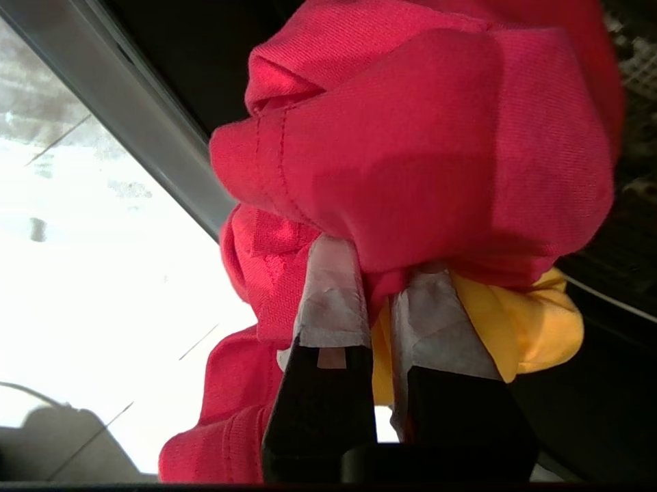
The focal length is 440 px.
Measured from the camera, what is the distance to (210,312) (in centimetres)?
62.0

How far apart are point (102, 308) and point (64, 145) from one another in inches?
9.29

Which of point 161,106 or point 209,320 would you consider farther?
point 209,320

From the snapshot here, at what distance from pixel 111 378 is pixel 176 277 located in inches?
6.26

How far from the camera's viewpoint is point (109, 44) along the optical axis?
10.54 inches

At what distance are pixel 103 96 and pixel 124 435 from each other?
1.580 ft

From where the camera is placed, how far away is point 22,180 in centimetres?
60.8

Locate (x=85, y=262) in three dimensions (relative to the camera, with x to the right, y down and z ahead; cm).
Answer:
(-33.5, 2.3, 61.0)

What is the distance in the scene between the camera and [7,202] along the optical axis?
601mm

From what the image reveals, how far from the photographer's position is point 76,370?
59.3cm

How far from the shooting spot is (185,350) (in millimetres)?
610

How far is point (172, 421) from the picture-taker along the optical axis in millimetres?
597

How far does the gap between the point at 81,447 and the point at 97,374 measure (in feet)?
0.317

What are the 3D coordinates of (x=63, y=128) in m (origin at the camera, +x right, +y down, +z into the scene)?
(-0.376, -0.167, 0.626)

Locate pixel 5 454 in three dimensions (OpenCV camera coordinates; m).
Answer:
(-0.419, 0.271, 0.571)

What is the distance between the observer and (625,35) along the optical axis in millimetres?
427

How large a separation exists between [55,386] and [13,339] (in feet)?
0.275

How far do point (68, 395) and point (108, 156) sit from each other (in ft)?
1.087

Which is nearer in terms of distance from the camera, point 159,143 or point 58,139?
point 159,143

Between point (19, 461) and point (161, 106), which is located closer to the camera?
point (161, 106)

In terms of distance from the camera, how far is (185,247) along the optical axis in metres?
0.627
